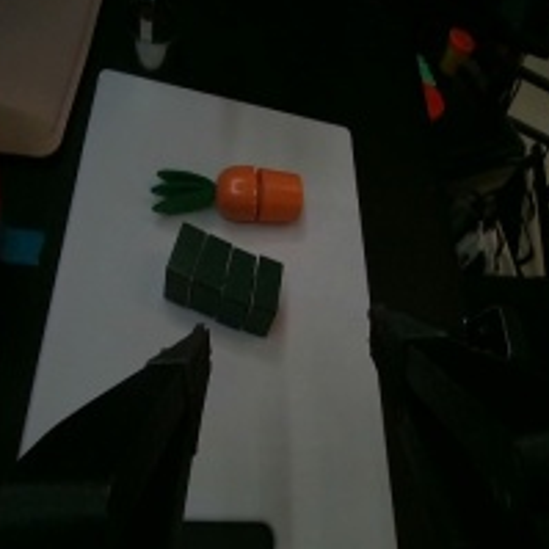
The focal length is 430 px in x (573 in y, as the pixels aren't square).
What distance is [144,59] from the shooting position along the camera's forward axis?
0.426 metres

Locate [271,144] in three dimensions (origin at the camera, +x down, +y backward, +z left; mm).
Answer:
(-97, -433, 3)

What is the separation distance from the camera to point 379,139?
1.549 ft

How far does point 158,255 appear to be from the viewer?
1.180 feet

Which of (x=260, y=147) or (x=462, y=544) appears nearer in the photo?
(x=462, y=544)

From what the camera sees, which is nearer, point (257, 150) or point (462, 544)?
point (462, 544)

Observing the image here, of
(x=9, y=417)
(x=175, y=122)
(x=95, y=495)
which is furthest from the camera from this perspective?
(x=175, y=122)

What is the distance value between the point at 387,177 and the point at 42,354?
0.342 m

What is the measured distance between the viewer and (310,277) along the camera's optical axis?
388 millimetres

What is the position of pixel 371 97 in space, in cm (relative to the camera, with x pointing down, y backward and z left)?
(-15.3, -49.4, -11.1)

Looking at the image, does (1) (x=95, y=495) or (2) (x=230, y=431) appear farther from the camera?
(2) (x=230, y=431)

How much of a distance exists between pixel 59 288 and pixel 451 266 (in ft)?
1.169

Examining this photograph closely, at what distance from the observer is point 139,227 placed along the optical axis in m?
0.365

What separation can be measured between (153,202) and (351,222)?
0.611ft

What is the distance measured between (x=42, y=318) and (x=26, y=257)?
0.138ft

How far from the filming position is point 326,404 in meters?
0.348

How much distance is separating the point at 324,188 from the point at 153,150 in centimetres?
16.5

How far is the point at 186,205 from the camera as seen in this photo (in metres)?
0.376

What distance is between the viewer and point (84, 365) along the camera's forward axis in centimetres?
31.5

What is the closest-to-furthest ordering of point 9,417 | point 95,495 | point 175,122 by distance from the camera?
point 95,495
point 9,417
point 175,122

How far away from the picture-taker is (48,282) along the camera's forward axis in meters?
0.331

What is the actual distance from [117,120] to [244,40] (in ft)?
0.534

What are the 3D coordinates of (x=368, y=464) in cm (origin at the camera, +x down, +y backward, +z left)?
(11.2, -33.8, -7.4)
